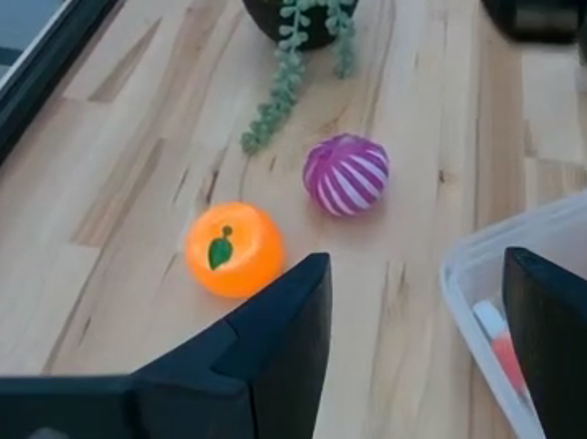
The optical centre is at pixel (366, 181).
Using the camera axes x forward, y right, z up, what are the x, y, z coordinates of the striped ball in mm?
315, -10, 12
